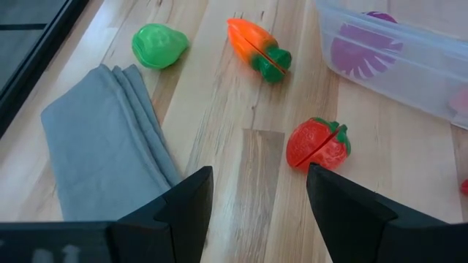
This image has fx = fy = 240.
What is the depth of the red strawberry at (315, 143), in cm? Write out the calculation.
Physical size ≈ 4.6 cm
Edge pixels: (286, 147), (349, 140)
Size in pixels = √((349 - 286)² + (147 - 140)²) = 63 px
Distance from the camera = focal length × physical size / size in pixels = 240 × 4.6 / 63 = 17.5 cm
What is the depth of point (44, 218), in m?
0.24
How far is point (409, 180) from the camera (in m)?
0.18
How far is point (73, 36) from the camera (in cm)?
36.4
